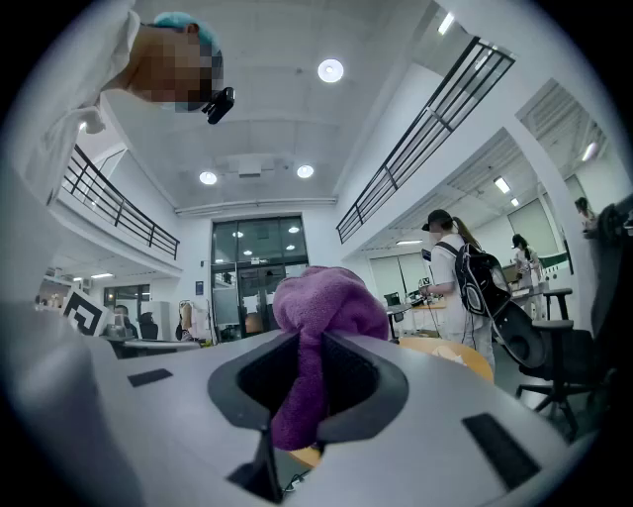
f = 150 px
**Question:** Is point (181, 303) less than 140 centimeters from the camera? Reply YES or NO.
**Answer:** NO

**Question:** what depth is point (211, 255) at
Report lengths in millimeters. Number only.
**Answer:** 4565

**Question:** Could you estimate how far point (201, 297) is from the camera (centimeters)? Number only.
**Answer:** 393.8

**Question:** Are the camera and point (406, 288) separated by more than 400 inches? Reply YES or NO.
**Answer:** NO

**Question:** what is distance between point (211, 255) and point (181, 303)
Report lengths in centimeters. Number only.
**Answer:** 182.9

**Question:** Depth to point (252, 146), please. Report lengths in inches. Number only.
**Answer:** 135.7

